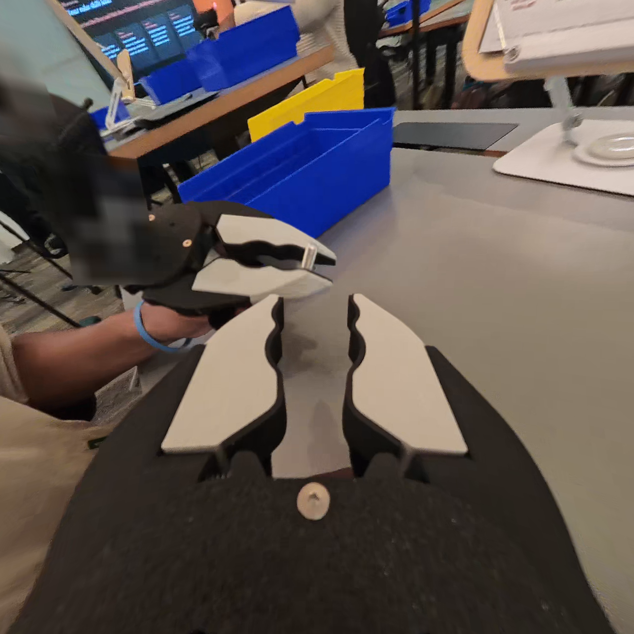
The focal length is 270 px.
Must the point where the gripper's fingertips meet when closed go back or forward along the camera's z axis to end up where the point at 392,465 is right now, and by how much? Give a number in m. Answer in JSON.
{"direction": "back", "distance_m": 0.086}

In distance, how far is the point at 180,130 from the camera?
2.036ft

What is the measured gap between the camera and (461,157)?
1.419 ft

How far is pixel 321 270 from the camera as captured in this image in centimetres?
34.9

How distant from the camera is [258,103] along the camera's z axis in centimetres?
70.4

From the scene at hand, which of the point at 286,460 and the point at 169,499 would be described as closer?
the point at 169,499

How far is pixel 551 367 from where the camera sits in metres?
0.197

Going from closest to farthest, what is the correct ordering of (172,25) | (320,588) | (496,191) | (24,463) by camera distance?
(320,588), (24,463), (496,191), (172,25)

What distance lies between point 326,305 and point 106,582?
274 mm

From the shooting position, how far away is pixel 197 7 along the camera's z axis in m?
2.654

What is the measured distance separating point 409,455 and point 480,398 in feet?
0.095

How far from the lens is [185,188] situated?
42.9 cm

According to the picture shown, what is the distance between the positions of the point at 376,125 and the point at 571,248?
0.892 feet

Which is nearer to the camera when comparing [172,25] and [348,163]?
[348,163]

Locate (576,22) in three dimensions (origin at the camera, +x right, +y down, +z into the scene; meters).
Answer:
(0.232, -0.264, 0.238)

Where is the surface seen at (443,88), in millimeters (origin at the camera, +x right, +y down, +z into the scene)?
(1128, -2028, 2363)

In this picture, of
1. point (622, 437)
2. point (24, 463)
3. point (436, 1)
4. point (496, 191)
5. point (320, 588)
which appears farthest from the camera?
point (436, 1)

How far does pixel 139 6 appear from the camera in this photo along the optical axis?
251.8 centimetres

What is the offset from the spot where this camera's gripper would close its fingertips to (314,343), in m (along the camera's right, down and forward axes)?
(-0.002, 0.037, 0.131)

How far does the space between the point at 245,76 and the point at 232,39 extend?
0.077 meters

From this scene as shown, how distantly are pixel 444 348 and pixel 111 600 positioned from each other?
238 mm

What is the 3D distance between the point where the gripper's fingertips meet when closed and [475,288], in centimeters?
19.7

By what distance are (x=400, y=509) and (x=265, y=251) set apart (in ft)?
0.596

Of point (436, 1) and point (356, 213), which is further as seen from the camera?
point (436, 1)

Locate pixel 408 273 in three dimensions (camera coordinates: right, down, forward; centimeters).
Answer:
(10.4, -4.9, 30.0)

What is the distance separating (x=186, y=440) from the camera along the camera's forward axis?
2.49 inches

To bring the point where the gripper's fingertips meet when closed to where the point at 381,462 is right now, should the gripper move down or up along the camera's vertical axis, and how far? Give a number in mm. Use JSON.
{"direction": "down", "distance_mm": 41}
